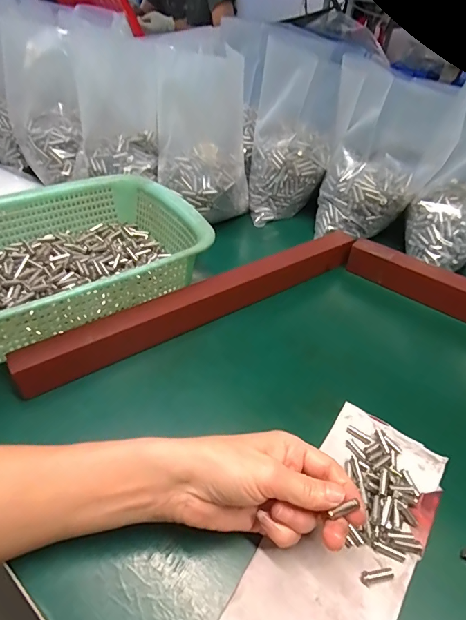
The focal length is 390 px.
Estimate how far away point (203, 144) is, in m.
0.46
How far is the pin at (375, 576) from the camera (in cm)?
25.1
